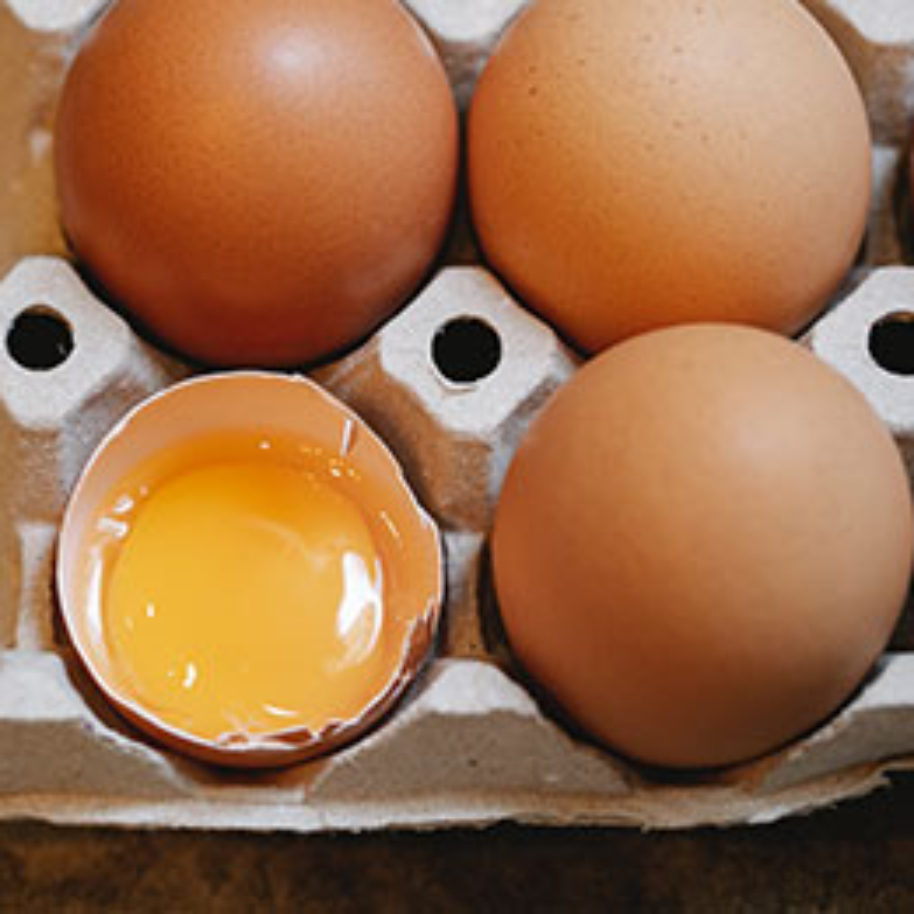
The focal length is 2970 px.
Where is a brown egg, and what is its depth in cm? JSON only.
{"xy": [702, 544], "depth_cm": 28.4}
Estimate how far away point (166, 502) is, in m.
0.32
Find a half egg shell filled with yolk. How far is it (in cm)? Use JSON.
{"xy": [246, 572], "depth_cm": 31.5}
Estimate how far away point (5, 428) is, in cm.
31.5
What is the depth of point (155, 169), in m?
0.30
